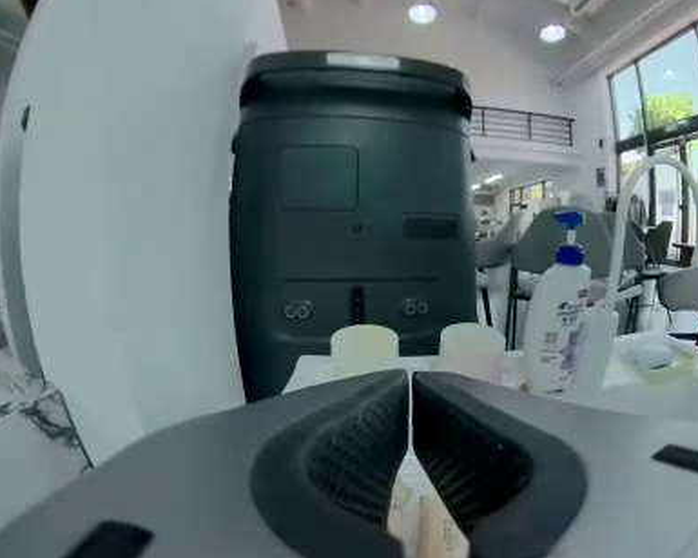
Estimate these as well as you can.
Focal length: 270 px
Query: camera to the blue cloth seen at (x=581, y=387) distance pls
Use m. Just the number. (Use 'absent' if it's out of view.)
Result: absent
